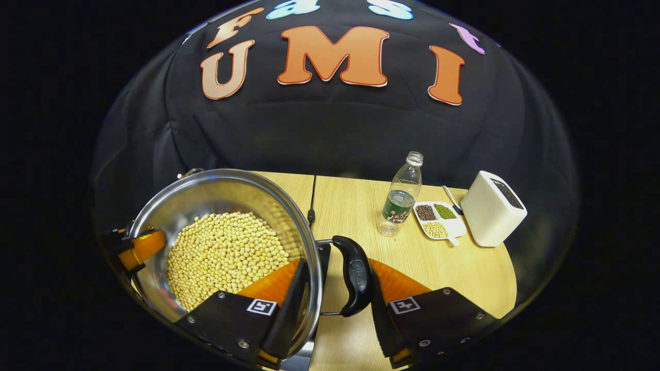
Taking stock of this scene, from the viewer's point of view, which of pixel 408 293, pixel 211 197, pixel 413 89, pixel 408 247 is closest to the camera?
pixel 408 293

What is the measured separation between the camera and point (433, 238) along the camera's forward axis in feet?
1.130

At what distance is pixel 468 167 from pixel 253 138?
0.946m

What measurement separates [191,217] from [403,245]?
0.434m

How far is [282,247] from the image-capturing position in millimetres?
182

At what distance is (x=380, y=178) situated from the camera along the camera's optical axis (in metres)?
0.649

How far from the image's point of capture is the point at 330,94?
451 millimetres

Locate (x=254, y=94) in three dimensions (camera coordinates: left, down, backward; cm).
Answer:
(26.9, -38.2, -44.1)

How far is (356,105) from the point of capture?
1.555 ft

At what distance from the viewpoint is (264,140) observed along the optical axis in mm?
569

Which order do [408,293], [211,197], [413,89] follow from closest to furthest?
[408,293]
[211,197]
[413,89]

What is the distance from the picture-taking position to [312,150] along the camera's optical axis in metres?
0.590

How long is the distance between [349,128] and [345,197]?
27.1 cm

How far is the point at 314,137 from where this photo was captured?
1.826 ft

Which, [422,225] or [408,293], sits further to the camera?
[422,225]

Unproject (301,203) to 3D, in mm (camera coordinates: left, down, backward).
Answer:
(81, 42, -445)

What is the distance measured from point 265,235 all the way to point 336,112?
48.0cm

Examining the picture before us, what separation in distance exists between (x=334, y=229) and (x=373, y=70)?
0.552m

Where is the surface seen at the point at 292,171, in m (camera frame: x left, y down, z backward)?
(0.161, -0.083, -0.658)

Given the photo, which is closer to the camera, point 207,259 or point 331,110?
point 207,259

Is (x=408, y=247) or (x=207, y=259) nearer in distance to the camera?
(x=207, y=259)

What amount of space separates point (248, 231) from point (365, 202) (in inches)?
13.78

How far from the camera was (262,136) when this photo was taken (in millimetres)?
556
